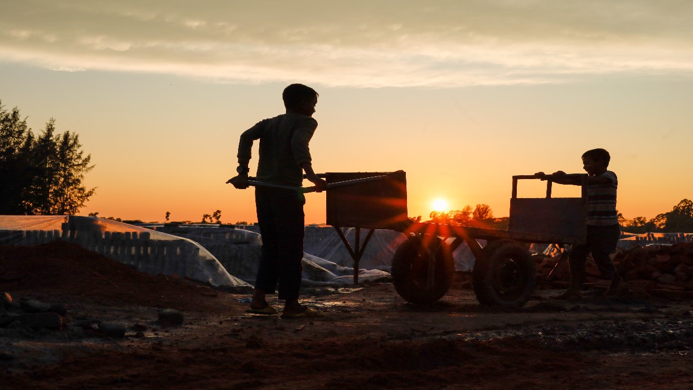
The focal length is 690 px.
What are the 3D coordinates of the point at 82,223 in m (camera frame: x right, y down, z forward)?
(-5.13, 0.55, 13.40)

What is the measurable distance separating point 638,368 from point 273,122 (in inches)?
133

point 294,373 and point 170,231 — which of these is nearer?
point 294,373

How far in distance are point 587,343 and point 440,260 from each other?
8.81ft

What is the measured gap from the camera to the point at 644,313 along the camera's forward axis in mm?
6766

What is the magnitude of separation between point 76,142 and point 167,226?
1000 inches

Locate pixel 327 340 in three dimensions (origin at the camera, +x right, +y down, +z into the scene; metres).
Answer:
(-0.12, 0.96, 4.53)

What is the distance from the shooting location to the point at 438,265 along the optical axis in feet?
24.5

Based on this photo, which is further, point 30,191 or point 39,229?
point 30,191

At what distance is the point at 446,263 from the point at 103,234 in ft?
25.4

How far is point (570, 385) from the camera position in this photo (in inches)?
140

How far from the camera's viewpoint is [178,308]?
6.41 m

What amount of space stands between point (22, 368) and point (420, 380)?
2.03m

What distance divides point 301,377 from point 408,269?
3989 millimetres

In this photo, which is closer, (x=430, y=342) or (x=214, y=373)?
(x=214, y=373)

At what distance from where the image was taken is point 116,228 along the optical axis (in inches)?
520

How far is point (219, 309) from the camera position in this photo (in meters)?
6.63

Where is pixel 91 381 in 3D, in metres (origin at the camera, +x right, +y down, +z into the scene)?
(-1.24, 0.91, 3.35)

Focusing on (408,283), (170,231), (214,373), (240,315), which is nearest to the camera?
(214,373)

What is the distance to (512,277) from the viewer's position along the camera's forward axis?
7.20m

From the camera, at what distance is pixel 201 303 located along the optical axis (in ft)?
22.5

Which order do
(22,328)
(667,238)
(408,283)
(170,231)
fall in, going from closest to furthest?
(22,328)
(408,283)
(170,231)
(667,238)

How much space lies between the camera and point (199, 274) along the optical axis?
11.3m
